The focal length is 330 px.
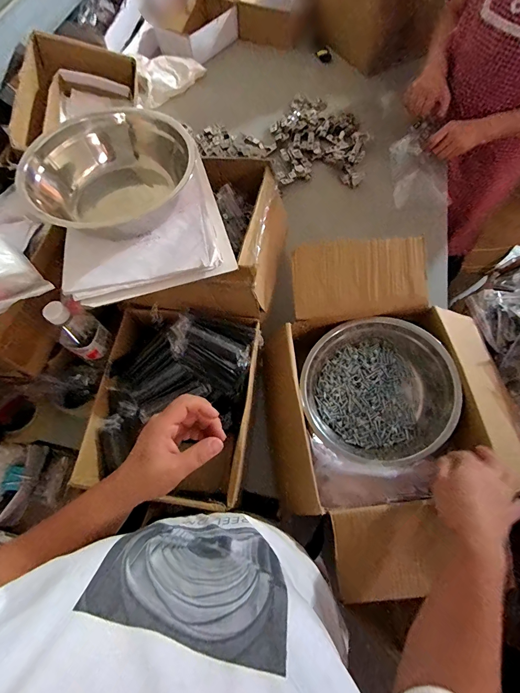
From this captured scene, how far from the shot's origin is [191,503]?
18.95 inches

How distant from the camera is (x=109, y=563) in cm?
28.0

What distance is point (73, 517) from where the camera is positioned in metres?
0.343

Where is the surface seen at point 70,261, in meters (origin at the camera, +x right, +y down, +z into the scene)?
(-0.278, -0.125, 0.486)

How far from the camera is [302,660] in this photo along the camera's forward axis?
24.5 cm

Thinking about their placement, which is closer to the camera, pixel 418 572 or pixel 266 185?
pixel 418 572

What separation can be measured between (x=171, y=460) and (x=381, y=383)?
0.422 meters

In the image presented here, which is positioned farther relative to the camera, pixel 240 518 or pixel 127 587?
pixel 240 518

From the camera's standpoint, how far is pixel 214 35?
3.537 ft

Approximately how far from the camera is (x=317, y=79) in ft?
3.628

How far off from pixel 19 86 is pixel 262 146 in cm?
55.0

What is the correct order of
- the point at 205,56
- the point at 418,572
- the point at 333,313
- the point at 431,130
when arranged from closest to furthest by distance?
1. the point at 418,572
2. the point at 333,313
3. the point at 431,130
4. the point at 205,56

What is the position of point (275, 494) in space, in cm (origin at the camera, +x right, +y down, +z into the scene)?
(2.6, 24.7, 55.3)

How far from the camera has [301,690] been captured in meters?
0.225

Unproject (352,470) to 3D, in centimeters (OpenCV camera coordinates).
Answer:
(14.3, 19.2, 51.2)

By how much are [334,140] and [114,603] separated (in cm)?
107.0

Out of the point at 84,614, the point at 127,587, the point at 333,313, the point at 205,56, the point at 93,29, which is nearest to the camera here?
the point at 84,614

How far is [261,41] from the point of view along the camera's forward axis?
3.702ft

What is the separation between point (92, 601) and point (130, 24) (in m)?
1.434

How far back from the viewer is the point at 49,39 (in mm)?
679

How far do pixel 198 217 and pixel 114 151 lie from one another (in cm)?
18.0

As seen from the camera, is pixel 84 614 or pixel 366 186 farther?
pixel 366 186

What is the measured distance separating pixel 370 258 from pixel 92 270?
0.435m
